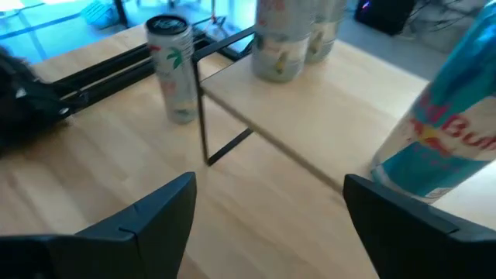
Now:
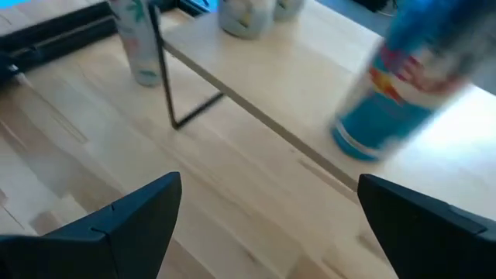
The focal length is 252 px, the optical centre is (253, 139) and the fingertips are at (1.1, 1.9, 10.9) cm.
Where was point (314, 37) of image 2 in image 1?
[343, 78]
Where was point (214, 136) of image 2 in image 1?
[245, 172]
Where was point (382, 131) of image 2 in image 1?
[425, 179]
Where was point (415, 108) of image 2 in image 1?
[461, 162]
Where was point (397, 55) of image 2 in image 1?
[442, 110]
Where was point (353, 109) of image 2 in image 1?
[393, 155]
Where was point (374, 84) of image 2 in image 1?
[416, 134]
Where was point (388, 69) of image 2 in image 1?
[432, 122]
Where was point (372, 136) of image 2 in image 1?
[415, 183]
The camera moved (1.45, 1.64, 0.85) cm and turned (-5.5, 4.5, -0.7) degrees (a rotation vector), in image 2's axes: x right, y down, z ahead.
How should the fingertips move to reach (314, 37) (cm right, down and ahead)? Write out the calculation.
Match in image 1: (343, 78)
Lens distortion: small
Corrected for the turn = (343, 78) rotated by (5.5, -4.5, 0.7) degrees = (324, 55)
Parallax in y = 55 − 37 = 18 px
Pixels from centre = 55 − 139 = -84 px
Depth = (focal length × move down − pixels from centre × move ahead) ÷ parallax = (252 × 1.64 − (-84) × 0.85) ÷ 18 = (413.28 − (-71.4)) ÷ 18 = 484.68 ÷ 18 = 26.9 cm
Right of the camera = (x − centre x) × depth ÷ focal length = (314 − 253) × 26.9 ÷ 252 = 6.5 cm
Down from the camera = (y − centre y) × depth ÷ focal length = (37 − 139) × 26.9 ÷ 252 = -10.9 cm
From the fingertips = (right, down, depth) − fingertips = (6.5, -10.9, 26.9) − (1.1, 1.9, 10.9) = (5.4, -12.8, 16.0) cm
Between the fingers? no
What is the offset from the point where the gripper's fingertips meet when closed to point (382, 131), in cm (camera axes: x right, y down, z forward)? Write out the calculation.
Match in image 1: (425, 179)
Lens distortion: small
Corrected for the turn = (425, 179) rotated by (5.5, -4.5, 0.7) degrees = (395, 155)
Parallax in y = 155 − 131 = 24 px
Pixels from centre = 155 − 139 = 16 px
Depth = (focal length × move down − pixels from centre × move ahead) ÷ parallax = (252 × 1.64 − 16 × 0.85) ÷ 24 = (413.28 − 13.6) ÷ 24 = 399.68 ÷ 24 = 16.7 cm
Right of the camera = (x − centre x) × depth ÷ focal length = (382 − 253) × 16.7 ÷ 252 = 8.5 cm
Down from the camera = (y − centre y) × depth ÷ focal length = (131 − 139) × 16.7 ÷ 252 = -0.5 cm
From the fingertips = (right, down, depth) − fingertips = (8.5, -0.5, 16.7) − (1.1, 1.9, 10.9) = (7.4, -2.4, 5.8) cm
Between the fingers? no
